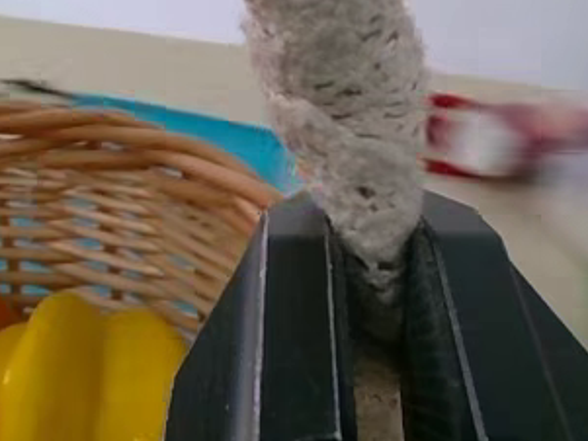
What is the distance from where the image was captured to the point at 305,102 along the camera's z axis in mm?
72

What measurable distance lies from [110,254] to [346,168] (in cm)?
17.2

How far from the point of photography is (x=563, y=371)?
0.212 feet

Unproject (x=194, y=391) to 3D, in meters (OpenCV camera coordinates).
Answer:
(-0.008, 0.014, 0.064)

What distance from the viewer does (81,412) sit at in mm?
158

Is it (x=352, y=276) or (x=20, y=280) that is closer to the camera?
(x=352, y=276)

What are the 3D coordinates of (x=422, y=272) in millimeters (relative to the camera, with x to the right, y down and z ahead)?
(12, 5, 74)

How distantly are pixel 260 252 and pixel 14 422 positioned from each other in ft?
0.308

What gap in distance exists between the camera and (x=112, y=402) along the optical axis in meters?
0.166

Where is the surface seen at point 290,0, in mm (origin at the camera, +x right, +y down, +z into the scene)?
(0, -20, 68)

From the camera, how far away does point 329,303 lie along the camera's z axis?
0.068m

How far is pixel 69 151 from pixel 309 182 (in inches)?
6.31

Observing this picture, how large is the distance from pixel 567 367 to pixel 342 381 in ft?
0.062

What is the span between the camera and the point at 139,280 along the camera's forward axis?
0.764ft

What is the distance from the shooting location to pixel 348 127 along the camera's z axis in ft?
0.237

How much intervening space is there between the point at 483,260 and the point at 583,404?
1.7cm

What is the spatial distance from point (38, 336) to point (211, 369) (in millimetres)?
110

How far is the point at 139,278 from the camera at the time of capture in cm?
23.3

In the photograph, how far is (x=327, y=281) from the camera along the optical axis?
2.76 inches
